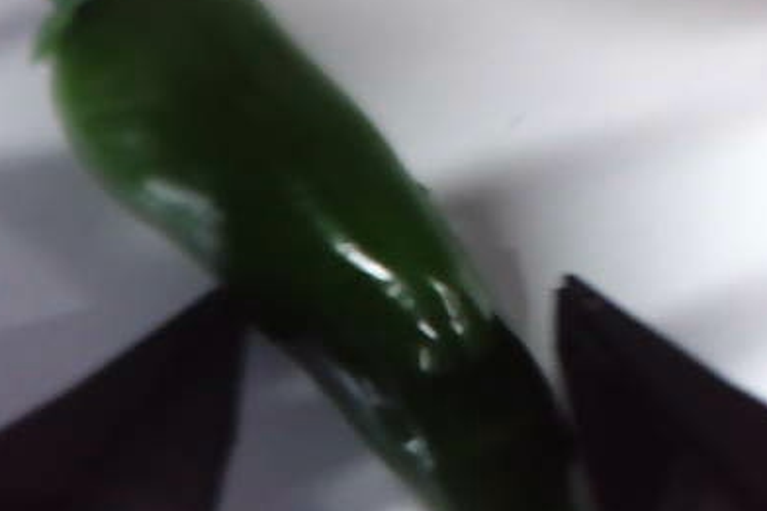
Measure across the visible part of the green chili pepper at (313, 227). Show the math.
True size ≈ 2.7 cm
Edge pixels: (235, 298), (394, 154)
Apparent size = √((394 - 235)² + (298 - 154)²) = 215 px
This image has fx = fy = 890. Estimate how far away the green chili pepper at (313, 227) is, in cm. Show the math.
Distance = focal length · true size / apparent size = 890 · 2.7 / 215 = 11.2 cm
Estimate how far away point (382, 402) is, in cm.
10.8
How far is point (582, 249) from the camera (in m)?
0.141
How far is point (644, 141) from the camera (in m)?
0.144
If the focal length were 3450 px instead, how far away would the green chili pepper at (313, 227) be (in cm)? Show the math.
Distance = focal length · true size / apparent size = 3450 · 2.7 / 215 = 43.3 cm
